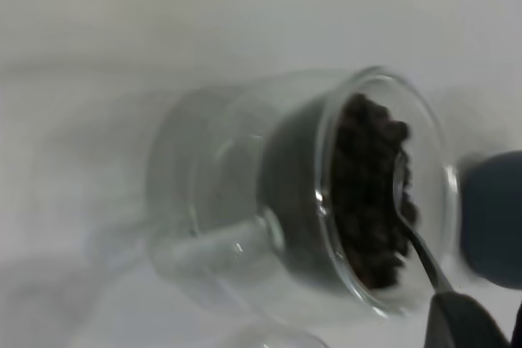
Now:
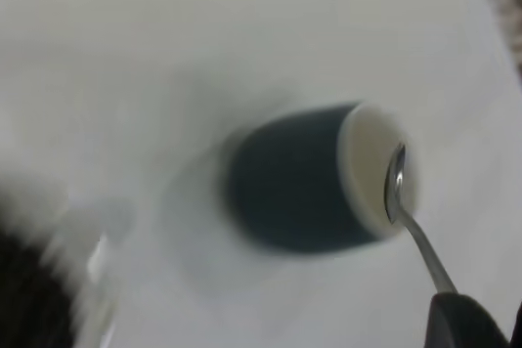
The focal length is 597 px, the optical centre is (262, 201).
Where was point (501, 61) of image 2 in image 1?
out of view
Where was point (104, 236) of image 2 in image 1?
hidden
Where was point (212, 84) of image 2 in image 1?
[459, 108]
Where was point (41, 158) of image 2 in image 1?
hidden
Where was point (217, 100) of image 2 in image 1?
[460, 122]
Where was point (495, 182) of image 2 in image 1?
out of view
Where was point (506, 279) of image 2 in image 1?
out of view
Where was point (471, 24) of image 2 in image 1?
out of view
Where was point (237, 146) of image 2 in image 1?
[466, 168]
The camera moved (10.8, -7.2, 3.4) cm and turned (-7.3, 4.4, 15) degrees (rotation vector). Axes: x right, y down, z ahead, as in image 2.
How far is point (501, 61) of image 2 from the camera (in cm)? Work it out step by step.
In image 1: out of view, so can't triangulate
Depth by eye ≈ 76.8 cm
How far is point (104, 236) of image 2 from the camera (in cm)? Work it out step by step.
In image 1: hidden, so can't triangulate
Depth by eye ≈ 30.3 cm
